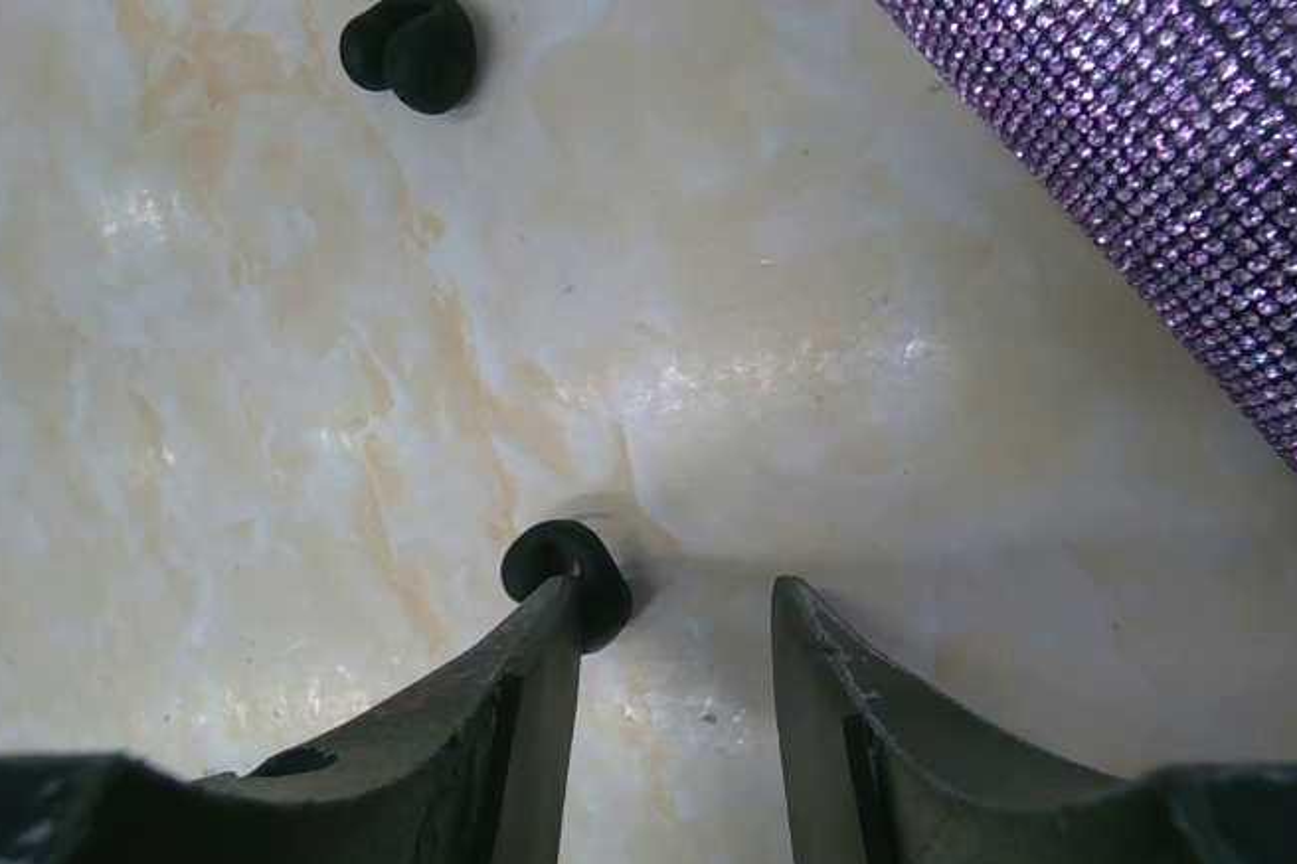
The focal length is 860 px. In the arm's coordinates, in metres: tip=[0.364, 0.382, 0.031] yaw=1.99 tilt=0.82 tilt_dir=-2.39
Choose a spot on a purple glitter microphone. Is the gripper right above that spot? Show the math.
Purple glitter microphone: pixel (1276, 147)
Going straight down, the gripper lands at: (697, 583)
Offset right in the picture ≈ 0.078 m
Offset up in the picture ≈ 0.062 m
Picture right, in the arm's axes = (cos(yaw), sin(yaw)) = (cos(1.99), sin(1.99)) = (-0.407, 0.913)
Picture up, in the arm's axes = (-sin(yaw), cos(yaw)) = (-0.913, -0.407)
Move = offset right × picture right + offset up × picture up = 0.078 × (-0.407, 0.913) + 0.062 × (-0.913, -0.407) = (-0.088, 0.046) m
New position = tip + move = (0.364, 0.382) + (-0.088, 0.046) = (0.276, 0.428) m
Length of the move = √((-0.088)² + 0.046²) = 0.099 m
Lined up (within 0.02 m)? 0.099 ≥ 0.02, so no
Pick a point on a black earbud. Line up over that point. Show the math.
Black earbud: pixel (410, 40)
Going straight down, the gripper lands at: (697, 583)
Offset right in the picture ≈ -0.051 m
Offset up in the picture ≈ 0.099 m
Picture right, in the arm's axes = (cos(yaw), sin(yaw)) = (cos(1.99), sin(1.99)) = (-0.407, 0.913)
Picture up, in the arm's axes = (-sin(yaw), cos(yaw)) = (-0.913, -0.407)
Move = offset right × picture right + offset up × picture up = -0.051 × (-0.407, 0.913) + 0.099 × (-0.913, -0.407) = (-0.070, -0.087) m
New position = tip + move = (0.364, 0.382) + (-0.070, -0.087) = (0.294, 0.295) m
Length of the move = √((-0.070)² + (-0.087)²) = 0.112 m
Lined up to begin with (within 0.02 m)? 0.112 ≥ 0.02, so no
